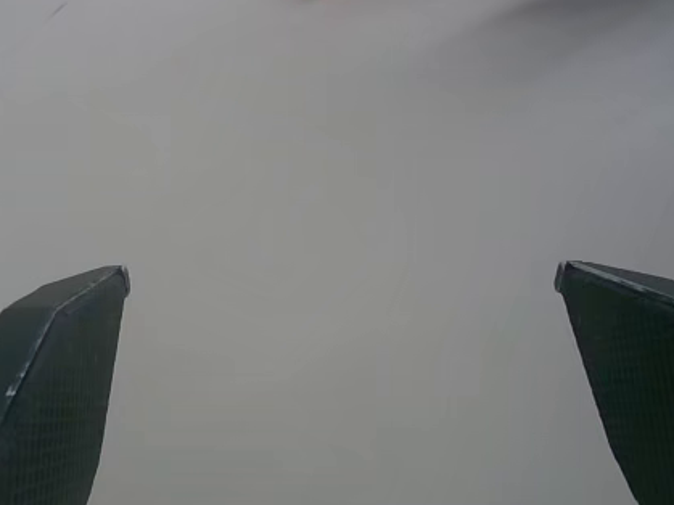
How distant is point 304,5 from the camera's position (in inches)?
14.79

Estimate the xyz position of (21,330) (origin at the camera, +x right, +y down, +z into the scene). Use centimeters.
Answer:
(-3.5, 0.9, 6.8)

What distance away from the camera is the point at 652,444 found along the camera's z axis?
0.082 meters

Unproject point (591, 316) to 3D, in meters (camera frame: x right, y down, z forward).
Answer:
(0.037, 0.009, 0.096)

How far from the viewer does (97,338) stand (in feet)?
0.271

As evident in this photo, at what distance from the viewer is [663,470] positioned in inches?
3.14

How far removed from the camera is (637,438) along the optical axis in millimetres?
85

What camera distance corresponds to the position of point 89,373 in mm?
79

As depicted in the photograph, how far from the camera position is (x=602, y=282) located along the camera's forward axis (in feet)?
0.304

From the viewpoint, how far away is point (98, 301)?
84 millimetres

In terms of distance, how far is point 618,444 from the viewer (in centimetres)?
8.9
